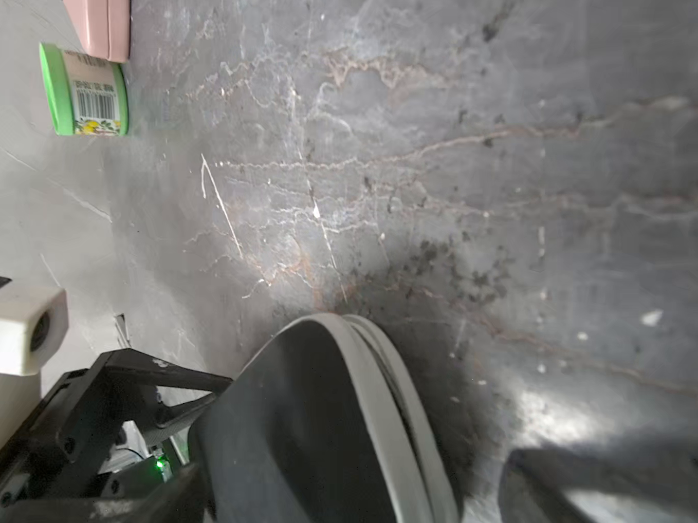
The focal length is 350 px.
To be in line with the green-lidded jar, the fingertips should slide 9 inches to the left.
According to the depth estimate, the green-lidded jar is 11 inches from the camera.
